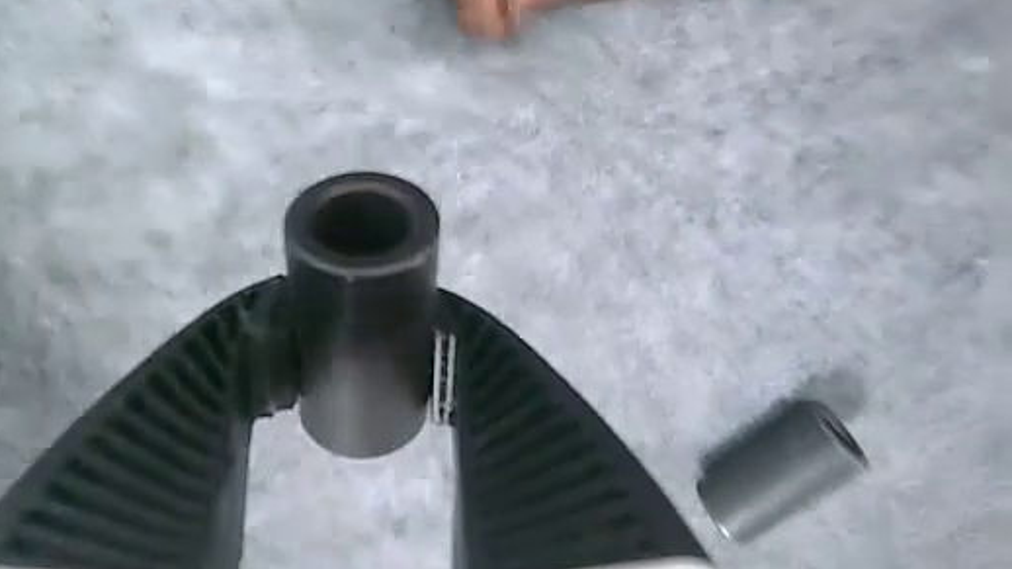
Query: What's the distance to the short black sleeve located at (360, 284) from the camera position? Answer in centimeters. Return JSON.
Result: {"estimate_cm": 10.5}
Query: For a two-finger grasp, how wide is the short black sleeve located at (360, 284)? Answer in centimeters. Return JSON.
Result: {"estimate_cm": 1.8}
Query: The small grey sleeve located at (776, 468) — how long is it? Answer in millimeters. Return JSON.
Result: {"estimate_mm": 35}
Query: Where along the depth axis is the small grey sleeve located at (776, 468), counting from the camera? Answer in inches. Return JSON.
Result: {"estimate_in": 7.6}
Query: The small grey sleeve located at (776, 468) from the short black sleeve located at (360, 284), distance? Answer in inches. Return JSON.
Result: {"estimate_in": 5.3}
